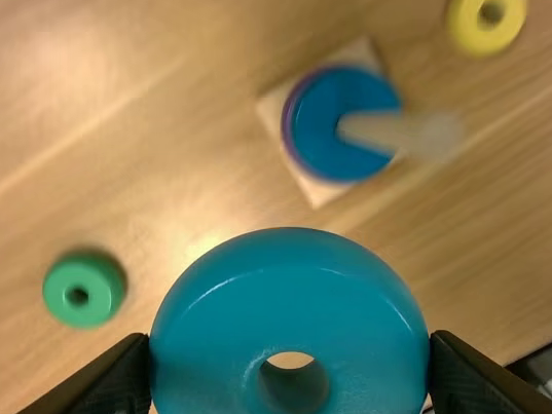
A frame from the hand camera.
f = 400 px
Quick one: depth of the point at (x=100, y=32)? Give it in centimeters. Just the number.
27.5
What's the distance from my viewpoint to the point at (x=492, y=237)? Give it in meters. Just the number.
0.309
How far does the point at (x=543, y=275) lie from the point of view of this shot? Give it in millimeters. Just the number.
317
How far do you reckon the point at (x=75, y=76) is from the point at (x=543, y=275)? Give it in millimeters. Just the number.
386
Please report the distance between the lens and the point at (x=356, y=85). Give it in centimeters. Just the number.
23.6
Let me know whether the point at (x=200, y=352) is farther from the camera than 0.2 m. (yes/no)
no
